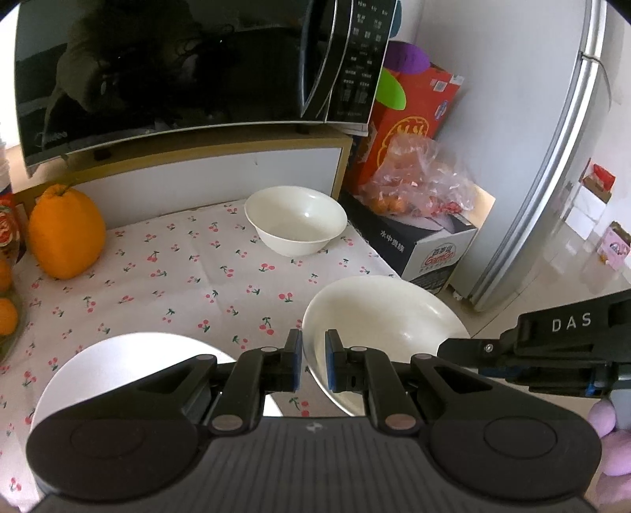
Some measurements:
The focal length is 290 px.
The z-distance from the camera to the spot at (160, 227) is 32 cm.
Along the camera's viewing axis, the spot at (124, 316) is 22 cm out.
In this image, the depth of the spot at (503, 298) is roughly 79 cm.
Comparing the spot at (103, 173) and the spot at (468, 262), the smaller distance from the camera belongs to the spot at (103, 173).
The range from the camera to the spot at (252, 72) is 26 cm.
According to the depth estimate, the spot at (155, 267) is 28 cm from the camera.
